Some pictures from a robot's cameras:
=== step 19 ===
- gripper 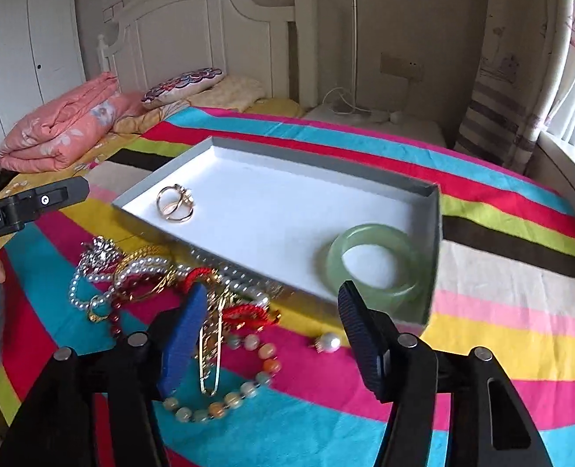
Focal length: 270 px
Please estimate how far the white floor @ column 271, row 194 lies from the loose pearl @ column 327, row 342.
17.4 cm
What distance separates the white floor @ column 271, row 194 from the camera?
Close to 28.5 cm.
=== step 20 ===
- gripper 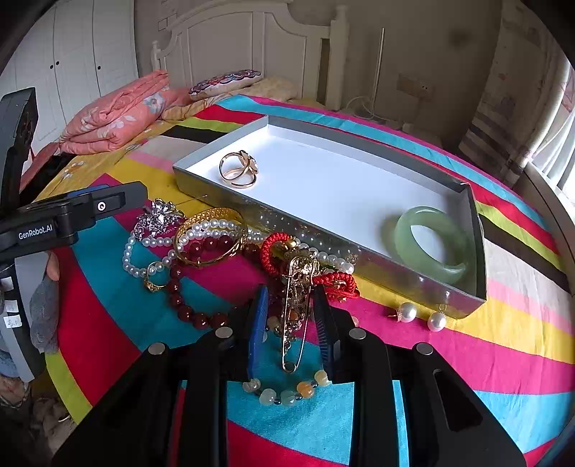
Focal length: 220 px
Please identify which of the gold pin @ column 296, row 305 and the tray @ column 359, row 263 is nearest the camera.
Going with the gold pin.
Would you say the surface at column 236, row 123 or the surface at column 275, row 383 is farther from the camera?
Farther: the surface at column 236, row 123
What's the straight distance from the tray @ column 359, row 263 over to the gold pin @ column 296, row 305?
Close to 5.5 cm.
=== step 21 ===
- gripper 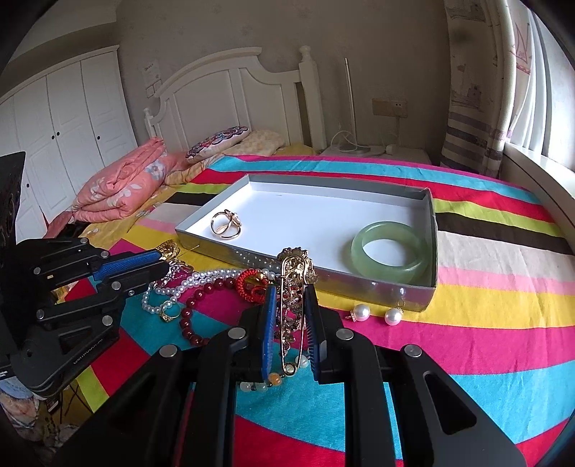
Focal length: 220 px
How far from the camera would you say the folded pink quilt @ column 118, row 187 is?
Depth: 83.2 cm.
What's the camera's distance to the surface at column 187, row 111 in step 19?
Around 50.2 cm.
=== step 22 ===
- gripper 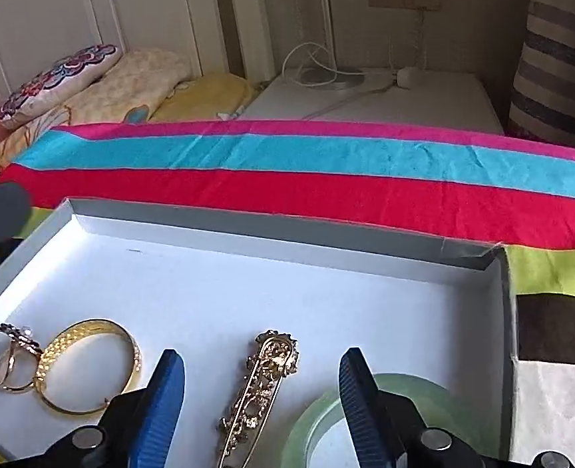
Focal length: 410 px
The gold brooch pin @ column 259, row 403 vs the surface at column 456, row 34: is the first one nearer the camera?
yes
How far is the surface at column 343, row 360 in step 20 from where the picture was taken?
About 6.5 cm.
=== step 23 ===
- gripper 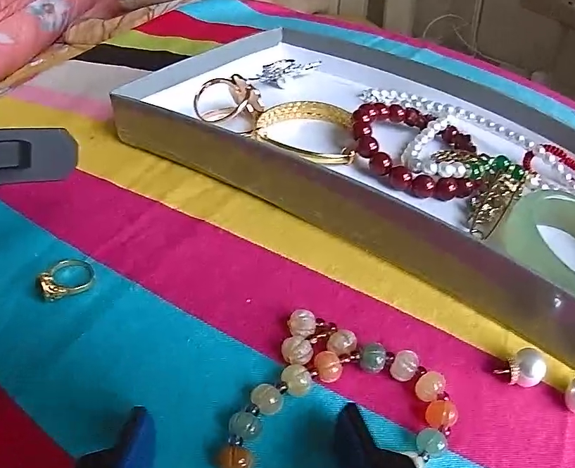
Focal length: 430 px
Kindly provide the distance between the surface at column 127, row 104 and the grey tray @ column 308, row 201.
About 11.3 cm, straight-line.
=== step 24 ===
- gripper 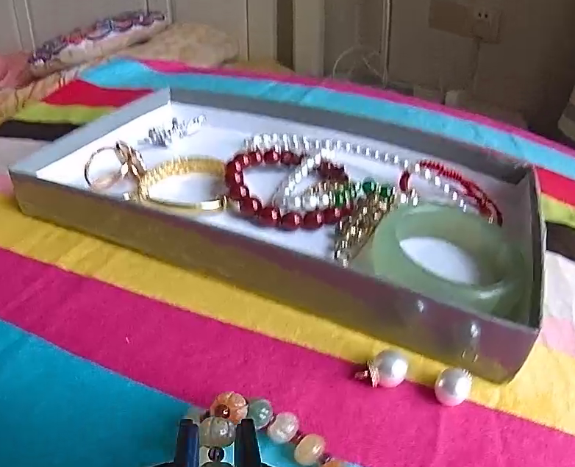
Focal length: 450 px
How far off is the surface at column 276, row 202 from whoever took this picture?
Close to 24.1 cm.
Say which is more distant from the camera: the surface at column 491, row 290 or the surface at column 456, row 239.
It's the surface at column 456, row 239.
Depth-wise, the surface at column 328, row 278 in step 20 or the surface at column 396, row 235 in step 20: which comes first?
The nearer one is the surface at column 328, row 278 in step 20.
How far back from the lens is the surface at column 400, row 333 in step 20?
It's about 12.3 cm away.
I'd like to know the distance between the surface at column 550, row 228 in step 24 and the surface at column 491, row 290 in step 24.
It's about 13.6 cm.
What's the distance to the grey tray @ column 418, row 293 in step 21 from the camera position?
Its depth is about 13.9 cm.
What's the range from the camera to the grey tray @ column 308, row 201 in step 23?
Roughly 18.2 cm.
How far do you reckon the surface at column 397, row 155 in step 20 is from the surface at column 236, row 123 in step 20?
Around 27.5 cm, point to point.
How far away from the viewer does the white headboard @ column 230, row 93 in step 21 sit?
110.2 cm, roughly.
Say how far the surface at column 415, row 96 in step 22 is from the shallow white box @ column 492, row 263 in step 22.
My estimate is 70.2 cm.
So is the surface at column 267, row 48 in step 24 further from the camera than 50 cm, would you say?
yes
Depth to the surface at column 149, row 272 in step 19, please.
Close to 20.2 cm.
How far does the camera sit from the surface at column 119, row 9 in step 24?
That's 122.9 cm.
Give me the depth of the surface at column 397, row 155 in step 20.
It's 23.4 cm away.
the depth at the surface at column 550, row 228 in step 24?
The surface at column 550, row 228 in step 24 sits about 27.4 cm away.
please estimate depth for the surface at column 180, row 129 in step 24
Its depth is about 33.9 cm.
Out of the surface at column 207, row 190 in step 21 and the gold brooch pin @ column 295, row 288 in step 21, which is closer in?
the gold brooch pin @ column 295, row 288 in step 21
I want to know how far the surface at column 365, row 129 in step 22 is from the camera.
36.9 cm from the camera.
